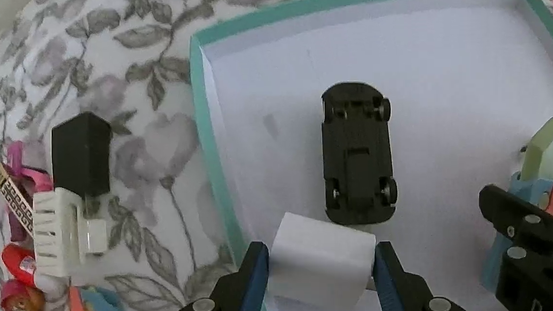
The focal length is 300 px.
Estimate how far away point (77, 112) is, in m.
0.174
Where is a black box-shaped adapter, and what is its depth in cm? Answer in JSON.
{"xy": [81, 157], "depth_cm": 14.0}
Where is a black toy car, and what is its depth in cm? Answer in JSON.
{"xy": [358, 152], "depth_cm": 14.0}
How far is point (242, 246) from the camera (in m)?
0.136
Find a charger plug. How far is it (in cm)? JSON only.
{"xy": [322, 265], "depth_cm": 10.5}
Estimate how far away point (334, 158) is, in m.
0.138
